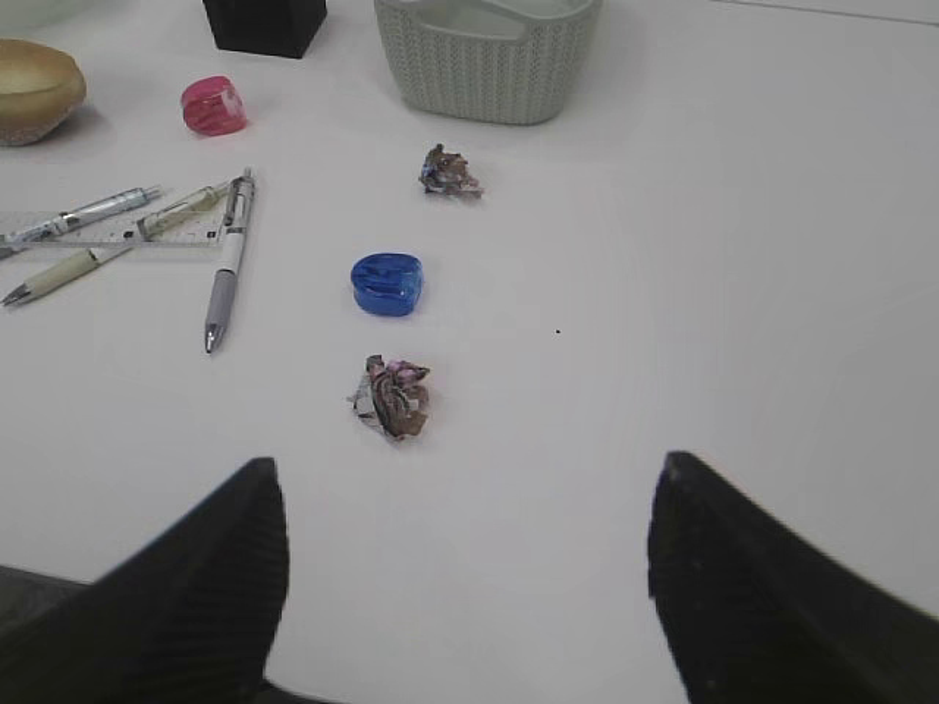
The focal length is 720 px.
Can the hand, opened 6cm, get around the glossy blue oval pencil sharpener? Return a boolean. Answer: true
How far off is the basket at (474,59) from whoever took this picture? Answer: roughly 47.8cm
